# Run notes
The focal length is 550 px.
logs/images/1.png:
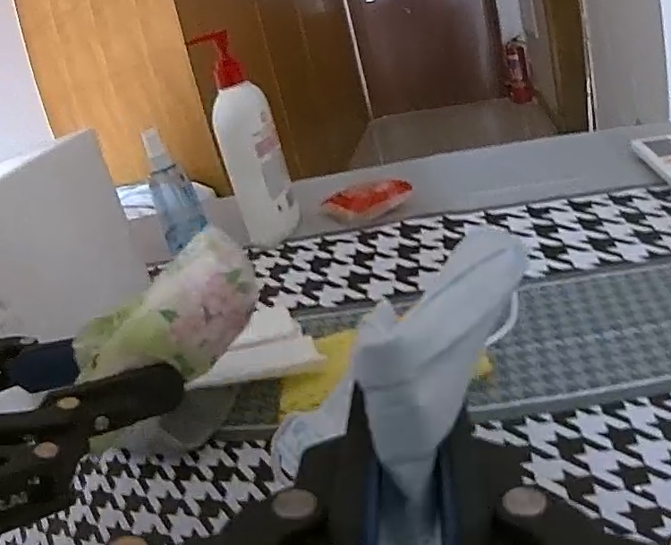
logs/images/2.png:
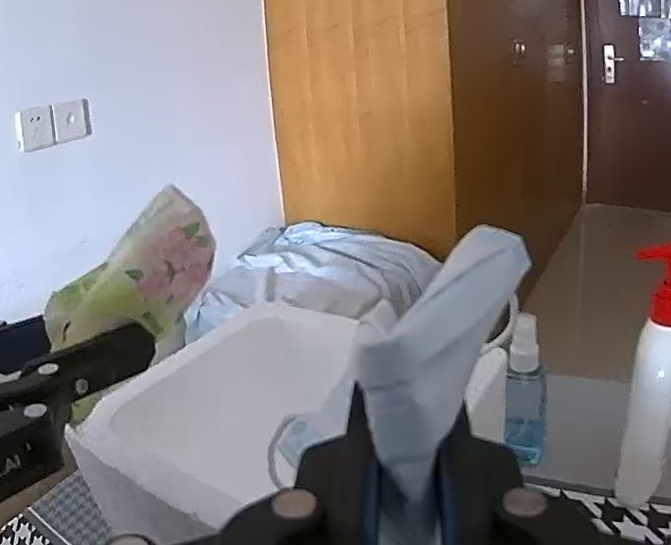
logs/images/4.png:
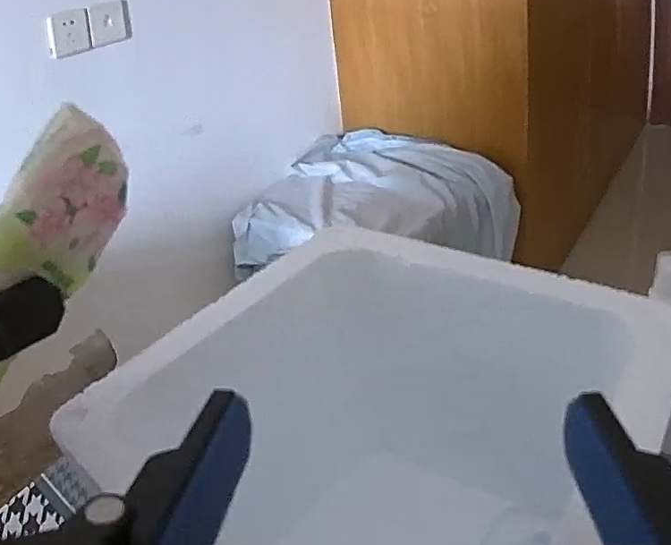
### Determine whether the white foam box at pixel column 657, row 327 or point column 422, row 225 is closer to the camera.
white foam box at pixel column 657, row 327

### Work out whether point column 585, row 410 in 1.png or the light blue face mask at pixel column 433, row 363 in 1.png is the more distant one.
point column 585, row 410 in 1.png

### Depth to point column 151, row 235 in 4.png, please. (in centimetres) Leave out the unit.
114.9

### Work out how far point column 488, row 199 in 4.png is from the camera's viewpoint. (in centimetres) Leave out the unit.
122.9

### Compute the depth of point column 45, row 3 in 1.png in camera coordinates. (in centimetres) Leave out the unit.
135.4

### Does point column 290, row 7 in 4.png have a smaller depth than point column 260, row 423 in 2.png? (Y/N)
N.

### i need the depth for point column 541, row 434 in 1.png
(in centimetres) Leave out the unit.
22.2

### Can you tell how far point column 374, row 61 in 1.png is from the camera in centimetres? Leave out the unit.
358.5

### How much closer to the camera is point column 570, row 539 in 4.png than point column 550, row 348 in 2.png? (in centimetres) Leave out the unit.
173.9

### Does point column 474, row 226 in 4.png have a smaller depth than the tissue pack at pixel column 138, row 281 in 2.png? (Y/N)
N.

